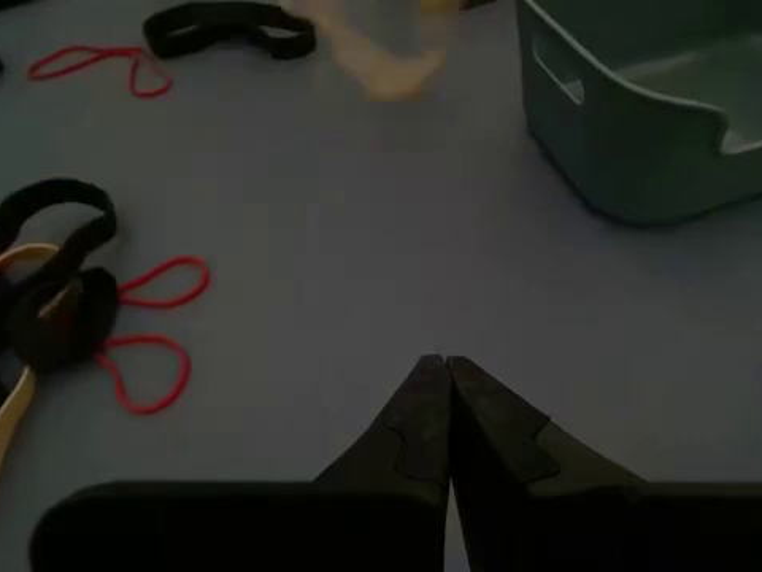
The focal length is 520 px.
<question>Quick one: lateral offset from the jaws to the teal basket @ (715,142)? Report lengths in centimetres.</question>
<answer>11 centimetres to the right or so.</answer>
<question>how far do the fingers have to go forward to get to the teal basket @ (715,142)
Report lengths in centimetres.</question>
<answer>10 centimetres from the fingertips.</answer>
